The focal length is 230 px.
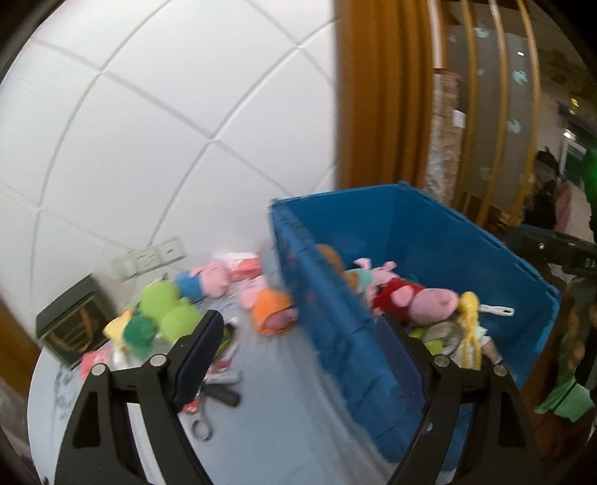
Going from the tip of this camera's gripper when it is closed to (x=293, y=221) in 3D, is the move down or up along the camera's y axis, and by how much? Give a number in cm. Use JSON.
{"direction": "up", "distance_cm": 9.0}

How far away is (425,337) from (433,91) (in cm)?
100.1

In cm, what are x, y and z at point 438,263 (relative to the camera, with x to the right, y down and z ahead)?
(39.4, 3.8, 56.2)

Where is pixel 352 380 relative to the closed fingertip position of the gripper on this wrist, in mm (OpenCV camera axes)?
(76, 149, 152)

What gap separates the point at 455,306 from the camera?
1.279 feet

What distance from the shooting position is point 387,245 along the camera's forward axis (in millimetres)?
755

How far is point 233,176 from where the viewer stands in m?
0.677

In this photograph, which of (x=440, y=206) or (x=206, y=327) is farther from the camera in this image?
(x=440, y=206)

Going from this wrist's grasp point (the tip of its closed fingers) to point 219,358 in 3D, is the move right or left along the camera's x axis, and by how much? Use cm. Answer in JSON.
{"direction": "left", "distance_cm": 19.5}

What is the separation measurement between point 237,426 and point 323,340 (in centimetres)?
27.9

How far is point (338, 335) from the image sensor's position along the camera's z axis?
29.3 cm

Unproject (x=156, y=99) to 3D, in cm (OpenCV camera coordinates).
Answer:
(-37.8, -40.3, 42.8)

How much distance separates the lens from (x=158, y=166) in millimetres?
530

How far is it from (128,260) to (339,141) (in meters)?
0.872

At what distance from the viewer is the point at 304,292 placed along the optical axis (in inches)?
15.79

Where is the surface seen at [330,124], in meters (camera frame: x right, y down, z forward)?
(0.120, -0.466, 0.759)

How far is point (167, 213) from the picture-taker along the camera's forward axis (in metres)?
0.612

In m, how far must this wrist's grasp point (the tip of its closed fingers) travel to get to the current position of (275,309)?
0.434

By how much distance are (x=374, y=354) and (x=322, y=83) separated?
0.819m

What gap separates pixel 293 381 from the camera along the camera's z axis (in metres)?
0.468

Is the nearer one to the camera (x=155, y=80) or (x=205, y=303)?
(x=155, y=80)

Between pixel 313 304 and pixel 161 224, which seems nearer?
pixel 313 304

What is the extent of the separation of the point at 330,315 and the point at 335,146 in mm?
724

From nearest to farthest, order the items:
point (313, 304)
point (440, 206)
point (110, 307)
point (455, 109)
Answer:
1. point (313, 304)
2. point (440, 206)
3. point (110, 307)
4. point (455, 109)

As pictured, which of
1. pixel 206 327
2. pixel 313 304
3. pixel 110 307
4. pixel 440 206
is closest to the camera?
pixel 206 327

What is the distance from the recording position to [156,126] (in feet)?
1.543

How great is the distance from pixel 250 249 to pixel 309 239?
499mm
